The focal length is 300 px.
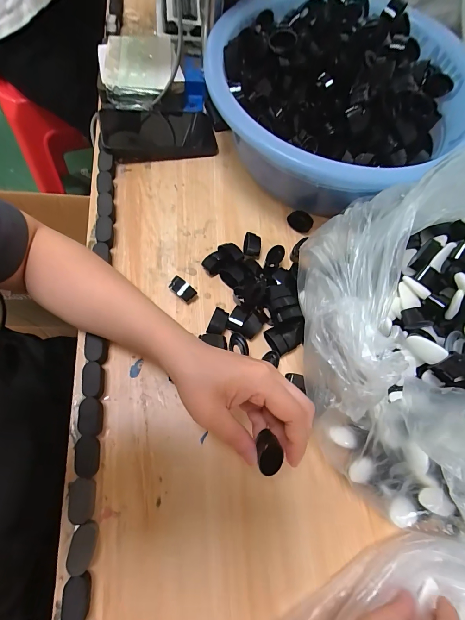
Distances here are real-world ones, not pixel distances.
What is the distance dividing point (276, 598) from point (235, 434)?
6.34 inches

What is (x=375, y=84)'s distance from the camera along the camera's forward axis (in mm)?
449

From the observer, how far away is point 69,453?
27.5cm

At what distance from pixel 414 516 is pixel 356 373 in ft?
0.515

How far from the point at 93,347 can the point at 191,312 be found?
0.390ft

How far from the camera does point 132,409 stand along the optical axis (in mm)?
300

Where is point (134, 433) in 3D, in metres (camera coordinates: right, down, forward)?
(-0.100, 0.127, 0.289)

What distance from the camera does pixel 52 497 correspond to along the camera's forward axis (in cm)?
33.8

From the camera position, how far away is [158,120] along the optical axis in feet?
1.628

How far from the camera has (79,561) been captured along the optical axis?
0.224 m

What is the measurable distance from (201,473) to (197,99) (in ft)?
1.779

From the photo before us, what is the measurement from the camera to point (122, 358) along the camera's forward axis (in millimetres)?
326

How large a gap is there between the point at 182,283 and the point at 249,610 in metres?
0.325

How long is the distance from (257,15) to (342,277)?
1.500ft

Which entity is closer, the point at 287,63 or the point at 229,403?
the point at 229,403

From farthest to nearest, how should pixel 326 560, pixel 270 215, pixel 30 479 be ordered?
pixel 270 215, pixel 30 479, pixel 326 560

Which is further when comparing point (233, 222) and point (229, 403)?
point (233, 222)

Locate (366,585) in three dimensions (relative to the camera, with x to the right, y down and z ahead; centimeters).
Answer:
(11.6, 24.1, 24.2)

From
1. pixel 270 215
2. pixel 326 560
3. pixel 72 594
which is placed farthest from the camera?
pixel 270 215

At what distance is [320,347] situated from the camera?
9.32 inches

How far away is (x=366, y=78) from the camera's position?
45.7cm

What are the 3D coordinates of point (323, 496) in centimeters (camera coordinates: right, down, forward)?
(8.9, 18.6, 28.4)

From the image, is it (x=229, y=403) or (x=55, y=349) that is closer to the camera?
(x=229, y=403)
